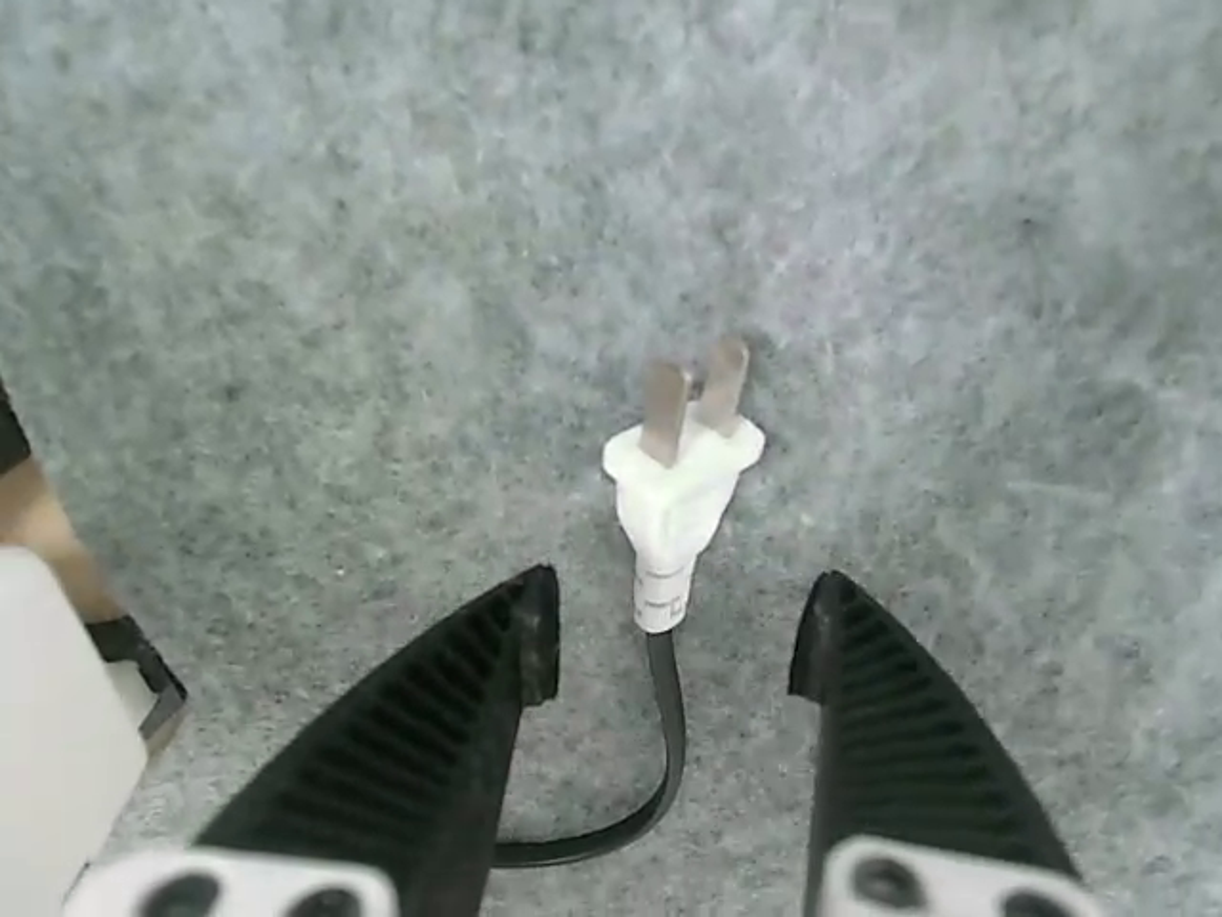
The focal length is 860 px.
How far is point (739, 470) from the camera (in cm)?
13.9
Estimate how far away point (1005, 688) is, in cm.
16.4
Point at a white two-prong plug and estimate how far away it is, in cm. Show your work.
Position in the image: (676, 467)
Edges: (606, 443), (728, 502)
Size in the image = sqrt((728 - 606)**2 + (502 - 443)**2) = 136 px
Real size ~ 2.3 cm
Distance from the camera = focal length * real size / size in the image = 860 * 2.3 / 136 = 14.5 cm
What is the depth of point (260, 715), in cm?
16.2
